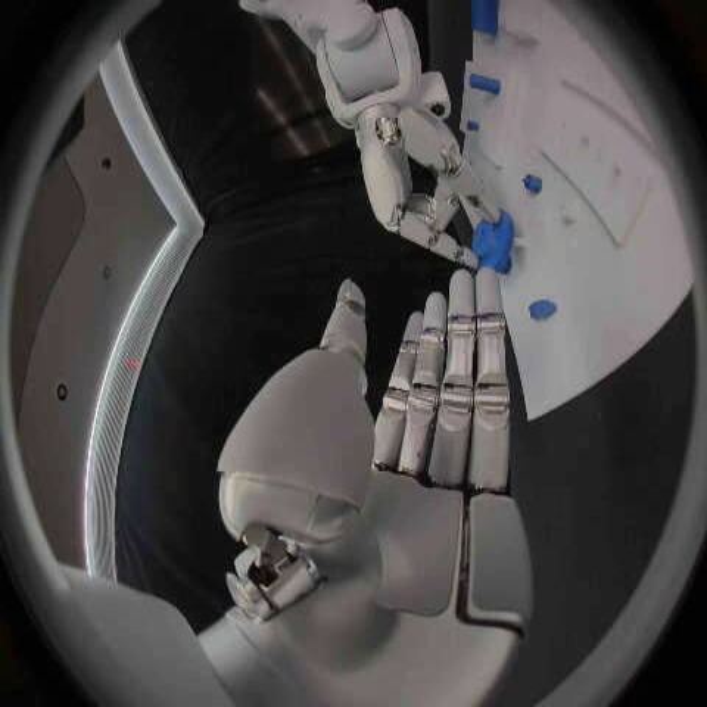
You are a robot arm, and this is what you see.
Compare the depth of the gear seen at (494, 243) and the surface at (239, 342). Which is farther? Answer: The surface at (239, 342).
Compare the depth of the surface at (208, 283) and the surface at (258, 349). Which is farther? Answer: The surface at (208, 283).
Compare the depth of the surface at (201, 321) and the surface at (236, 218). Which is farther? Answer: The surface at (236, 218).
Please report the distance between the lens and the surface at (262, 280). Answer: About 97.3cm.
